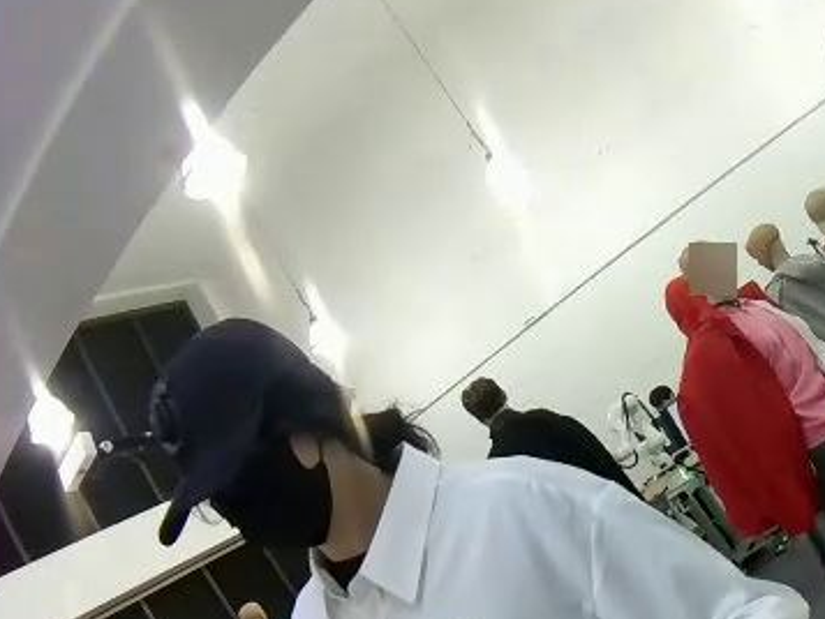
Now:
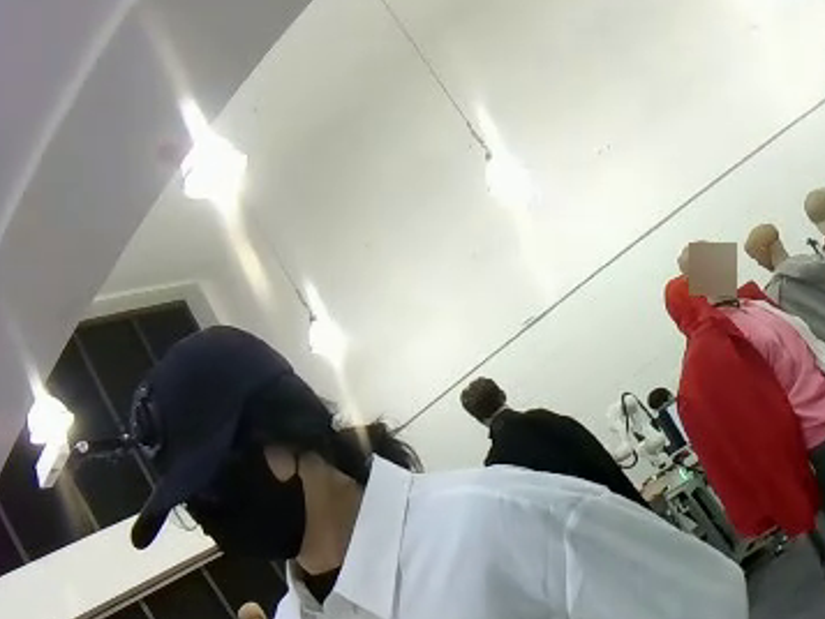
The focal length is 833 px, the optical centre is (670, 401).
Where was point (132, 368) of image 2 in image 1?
[136, 368]
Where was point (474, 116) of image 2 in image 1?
[474, 116]
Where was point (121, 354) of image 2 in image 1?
[121, 355]
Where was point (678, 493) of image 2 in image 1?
[679, 492]
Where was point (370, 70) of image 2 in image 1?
[371, 70]
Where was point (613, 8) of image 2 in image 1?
[613, 8]
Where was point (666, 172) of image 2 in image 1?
[667, 172]
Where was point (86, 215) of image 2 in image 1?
[87, 216]
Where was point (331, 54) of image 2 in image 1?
[331, 54]
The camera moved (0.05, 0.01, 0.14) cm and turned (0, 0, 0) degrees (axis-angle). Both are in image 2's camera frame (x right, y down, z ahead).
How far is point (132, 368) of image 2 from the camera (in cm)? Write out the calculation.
Match in image 1: (136, 368)
Lens distortion: too large to triangulate
Estimated depth ≈ 615.4 cm
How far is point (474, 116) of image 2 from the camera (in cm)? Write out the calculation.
Match in image 1: (474, 116)
Lens distortion: too large to triangulate
Estimated depth ≈ 590.1 cm
